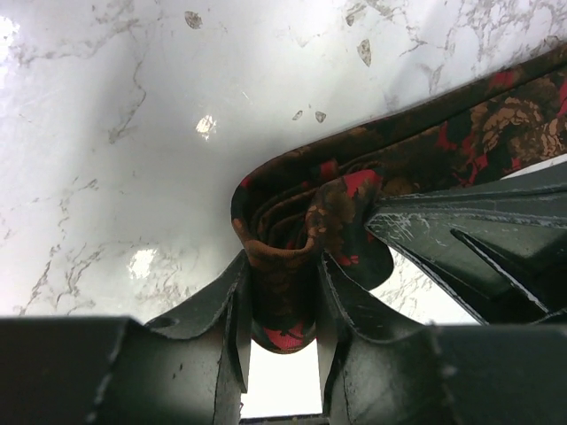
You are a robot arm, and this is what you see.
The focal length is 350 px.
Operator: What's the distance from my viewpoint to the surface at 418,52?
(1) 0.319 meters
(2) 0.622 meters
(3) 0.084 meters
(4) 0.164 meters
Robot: (4) 0.164 meters
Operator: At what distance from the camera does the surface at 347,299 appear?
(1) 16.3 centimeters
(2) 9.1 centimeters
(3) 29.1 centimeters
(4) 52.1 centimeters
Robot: (2) 9.1 centimeters
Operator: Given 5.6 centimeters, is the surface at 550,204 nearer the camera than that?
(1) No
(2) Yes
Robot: (1) No
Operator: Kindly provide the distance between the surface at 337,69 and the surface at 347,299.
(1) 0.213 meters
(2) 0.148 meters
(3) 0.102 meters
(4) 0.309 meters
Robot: (3) 0.102 meters
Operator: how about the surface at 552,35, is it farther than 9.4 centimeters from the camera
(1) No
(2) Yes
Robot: (2) Yes
